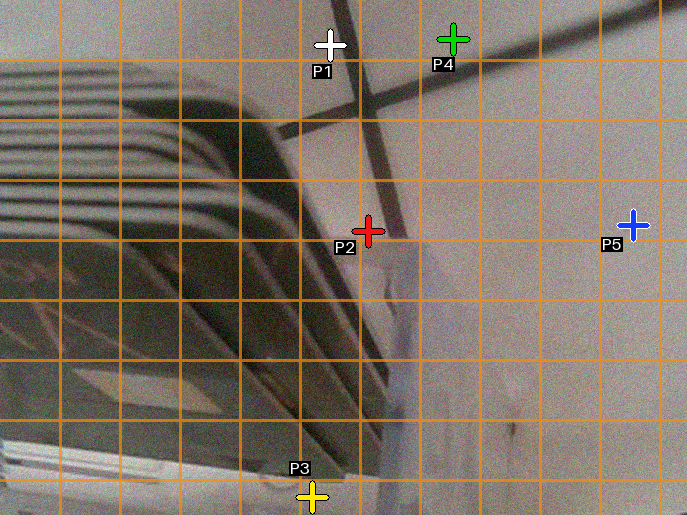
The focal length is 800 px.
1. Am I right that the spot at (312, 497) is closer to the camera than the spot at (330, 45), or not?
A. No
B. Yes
B.
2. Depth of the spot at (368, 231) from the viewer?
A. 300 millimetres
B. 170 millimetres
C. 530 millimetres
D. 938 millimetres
B.
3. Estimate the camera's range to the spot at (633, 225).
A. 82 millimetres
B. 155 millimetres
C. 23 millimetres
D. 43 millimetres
B.
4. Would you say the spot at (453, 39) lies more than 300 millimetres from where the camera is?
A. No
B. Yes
A.
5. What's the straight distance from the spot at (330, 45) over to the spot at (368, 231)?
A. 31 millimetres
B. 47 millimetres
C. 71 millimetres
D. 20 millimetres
B.
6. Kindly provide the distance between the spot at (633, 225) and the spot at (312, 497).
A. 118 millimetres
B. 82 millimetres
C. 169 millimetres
B.
